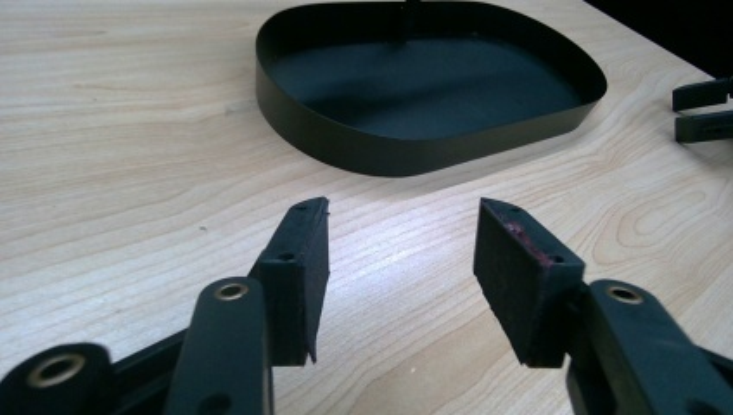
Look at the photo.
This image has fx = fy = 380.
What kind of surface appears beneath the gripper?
It is a light surface with a wood-grain pattern.
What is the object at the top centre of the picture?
It is a dark, shallow tray with rounded ends.
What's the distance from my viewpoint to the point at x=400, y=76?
29.1 centimetres
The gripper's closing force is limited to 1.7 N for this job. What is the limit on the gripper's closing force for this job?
1.7 N
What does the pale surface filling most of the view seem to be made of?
Wood or wood laminate
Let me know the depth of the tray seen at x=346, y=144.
20.1 centimetres
